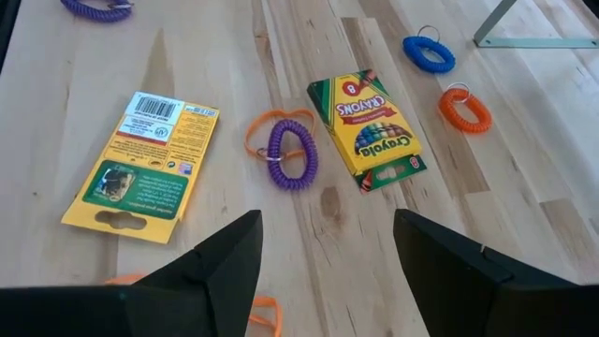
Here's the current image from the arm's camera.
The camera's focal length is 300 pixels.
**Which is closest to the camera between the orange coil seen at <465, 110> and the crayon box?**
Going with the crayon box.

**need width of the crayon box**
Around 7.2 centimeters, I'd say.

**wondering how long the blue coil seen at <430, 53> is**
I'd say 6.2 centimeters.

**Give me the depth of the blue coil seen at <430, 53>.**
It's roughly 34.5 centimeters from the lens.

